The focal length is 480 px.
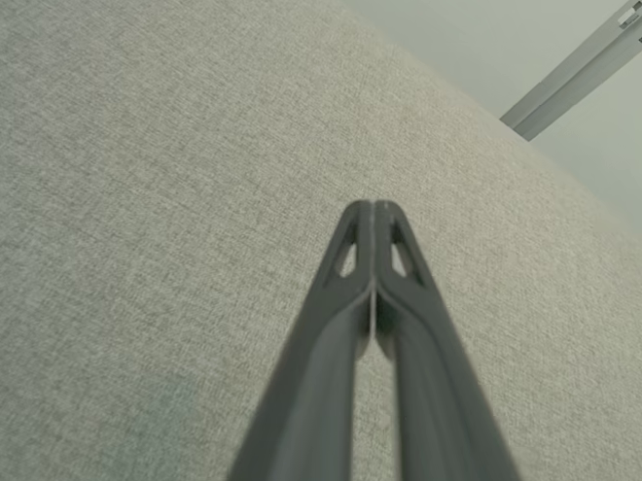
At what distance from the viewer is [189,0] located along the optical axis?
0.849 ft

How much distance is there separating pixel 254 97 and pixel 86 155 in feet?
0.302

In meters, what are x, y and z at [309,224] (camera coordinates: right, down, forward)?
(-0.005, -0.008, 0.217)

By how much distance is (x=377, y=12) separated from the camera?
65.9 centimetres

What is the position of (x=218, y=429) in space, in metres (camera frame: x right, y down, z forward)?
(-0.032, 0.060, 0.160)

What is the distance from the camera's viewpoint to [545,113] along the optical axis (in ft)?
2.351

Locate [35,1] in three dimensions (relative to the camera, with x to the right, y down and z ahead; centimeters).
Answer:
(-12.6, -10.6, 20.4)

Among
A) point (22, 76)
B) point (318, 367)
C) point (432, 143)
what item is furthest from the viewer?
point (432, 143)

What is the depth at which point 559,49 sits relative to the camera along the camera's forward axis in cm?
63.9

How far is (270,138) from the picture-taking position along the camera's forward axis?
0.232 m

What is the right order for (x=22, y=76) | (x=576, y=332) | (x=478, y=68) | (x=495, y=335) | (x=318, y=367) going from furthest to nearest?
1. (x=478, y=68)
2. (x=576, y=332)
3. (x=495, y=335)
4. (x=22, y=76)
5. (x=318, y=367)

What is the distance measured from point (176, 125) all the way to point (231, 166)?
0.095 ft

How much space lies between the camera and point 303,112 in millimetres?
256

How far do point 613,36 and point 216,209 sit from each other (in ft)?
2.207

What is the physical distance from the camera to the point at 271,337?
0.182 metres

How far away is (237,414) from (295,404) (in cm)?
11.1

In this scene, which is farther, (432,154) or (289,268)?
(432,154)

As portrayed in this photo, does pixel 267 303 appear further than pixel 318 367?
Yes

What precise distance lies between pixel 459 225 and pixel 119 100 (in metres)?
0.191

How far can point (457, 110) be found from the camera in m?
0.381

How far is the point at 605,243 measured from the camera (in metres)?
0.384

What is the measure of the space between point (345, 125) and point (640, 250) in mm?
344

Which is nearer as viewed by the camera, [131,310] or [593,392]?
[131,310]
